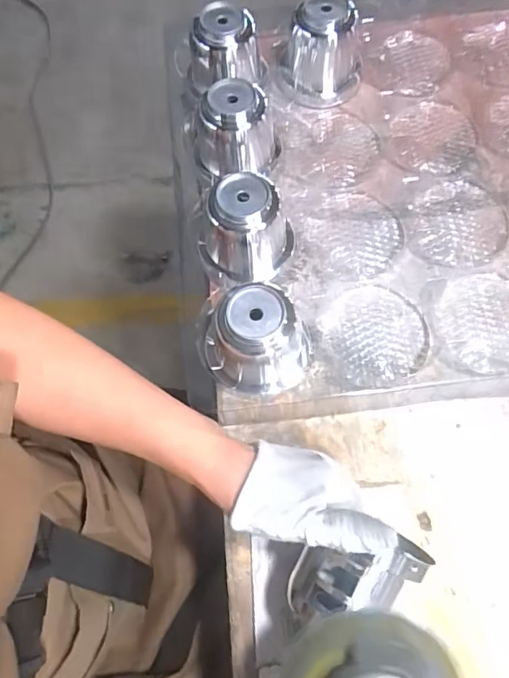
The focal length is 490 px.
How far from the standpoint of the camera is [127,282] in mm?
1286

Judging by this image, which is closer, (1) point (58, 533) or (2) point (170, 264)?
(1) point (58, 533)

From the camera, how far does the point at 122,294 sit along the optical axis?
1280mm

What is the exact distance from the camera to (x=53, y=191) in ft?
4.622

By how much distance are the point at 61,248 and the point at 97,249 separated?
12.0 centimetres

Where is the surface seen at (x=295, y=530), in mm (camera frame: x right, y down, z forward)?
(26, 121, 309)

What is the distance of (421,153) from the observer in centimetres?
52.1

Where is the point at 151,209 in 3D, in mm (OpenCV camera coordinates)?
(-275, -348, 1318)

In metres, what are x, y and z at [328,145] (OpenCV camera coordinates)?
(0.080, -0.207, 0.527)

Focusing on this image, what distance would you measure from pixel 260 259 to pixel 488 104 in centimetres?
32.9

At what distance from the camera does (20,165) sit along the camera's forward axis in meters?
1.536

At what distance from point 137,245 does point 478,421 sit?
1.072 metres

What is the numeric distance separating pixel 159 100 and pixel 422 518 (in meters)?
1.453

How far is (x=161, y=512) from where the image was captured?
0.486 metres

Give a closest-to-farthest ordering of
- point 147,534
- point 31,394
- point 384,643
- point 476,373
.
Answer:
point 384,643
point 31,394
point 476,373
point 147,534

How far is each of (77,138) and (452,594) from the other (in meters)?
1.566

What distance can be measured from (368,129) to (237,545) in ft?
1.445

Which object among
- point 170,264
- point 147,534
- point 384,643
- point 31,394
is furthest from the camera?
point 170,264

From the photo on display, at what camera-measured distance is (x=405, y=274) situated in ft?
1.544

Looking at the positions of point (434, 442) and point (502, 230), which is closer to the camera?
point (434, 442)

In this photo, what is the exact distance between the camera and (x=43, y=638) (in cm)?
32.8

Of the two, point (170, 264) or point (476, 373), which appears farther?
point (170, 264)

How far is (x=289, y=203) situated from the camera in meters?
0.502
